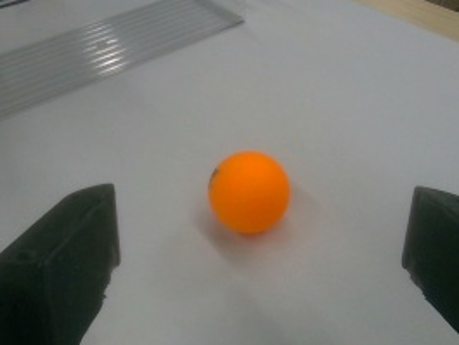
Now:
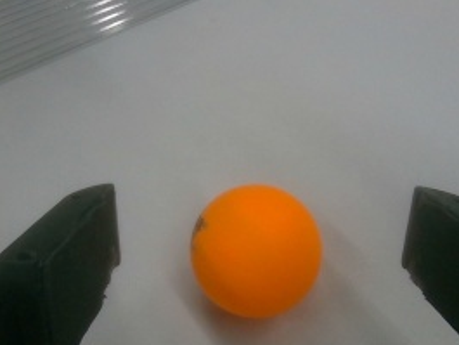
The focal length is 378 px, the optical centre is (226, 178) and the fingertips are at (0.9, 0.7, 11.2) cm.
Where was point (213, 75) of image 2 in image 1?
[217, 94]
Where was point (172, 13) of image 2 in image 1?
[183, 49]
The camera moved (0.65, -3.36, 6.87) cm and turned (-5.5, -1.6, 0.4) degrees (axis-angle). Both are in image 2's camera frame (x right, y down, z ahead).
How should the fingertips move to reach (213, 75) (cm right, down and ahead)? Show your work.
Same point in image 1: (217, 94)
Lens distortion: small
Without the rotation = (217, 94) rotated by (5.5, 1.6, -0.4) degrees = (227, 55)
Parallax in y = 55 - 75 = -20 px
Pixels from centre = 55 - 178 = -123 px
Depth = (focal length · move down - pixels from centre · move ahead) / parallax = (378 · (-3.36) - (-123) · 6.87) / (-20) = (-1270.08 - (-845.01)) / (-20) = -425.07 / (-20) = 21.3 cm
Right of the camera = (x - centre x) · depth / focal length = (213 - 226) · 21.3 / 378 = -0.7 cm
Down from the camera = (y - centre y) · depth / focal length = (75 - 178) · 21.3 / 378 = -5.8 cm
Offset = (right, down, depth) - fingertips = (-0.7, -5.8, 21.3) - (0.9, 0.7, 11.2) = (-1.6, -6.5, 10.1) cm
Between the fingers? no
